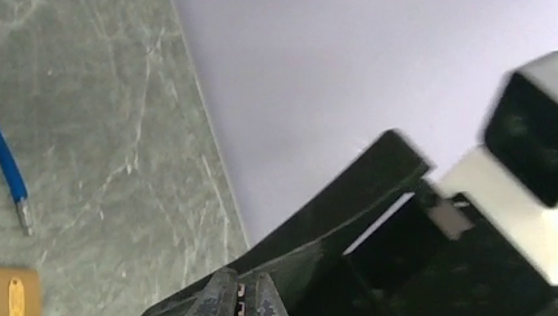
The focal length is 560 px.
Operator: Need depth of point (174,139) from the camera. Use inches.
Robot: 29.1 inches.
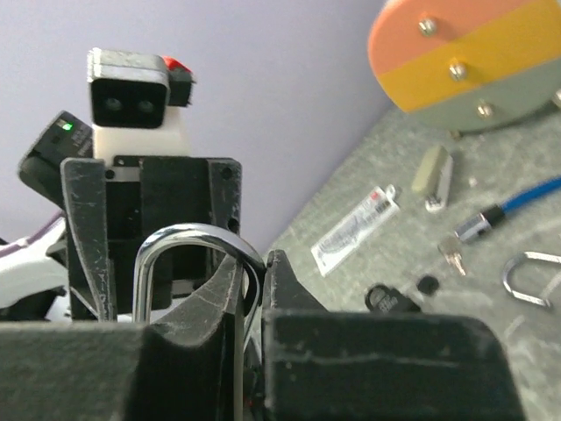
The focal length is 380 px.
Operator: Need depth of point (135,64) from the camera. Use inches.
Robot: 8.3 inches.
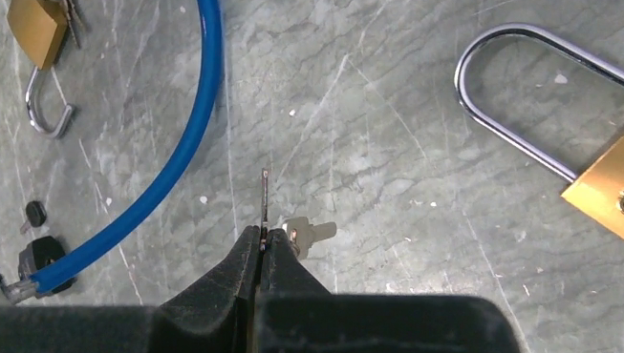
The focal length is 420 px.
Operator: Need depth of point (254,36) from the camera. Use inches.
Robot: 9.9 inches.
